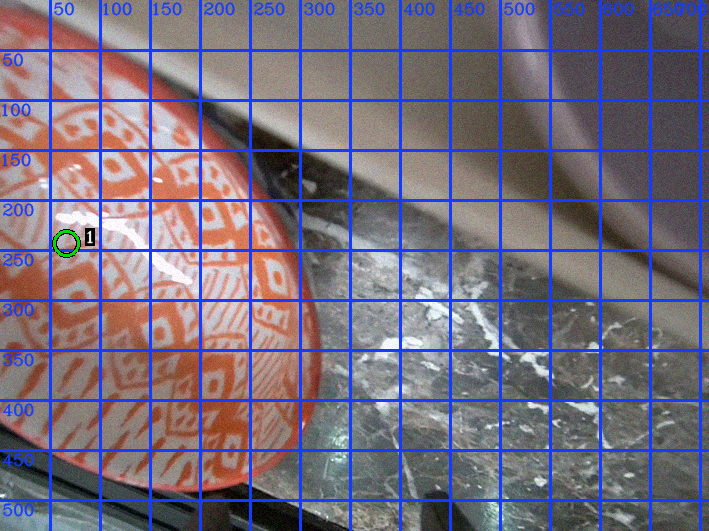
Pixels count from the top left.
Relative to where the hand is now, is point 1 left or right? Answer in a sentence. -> The answer is left.
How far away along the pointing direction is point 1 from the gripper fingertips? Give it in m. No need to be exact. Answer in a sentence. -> I'd say 0.06 meters.
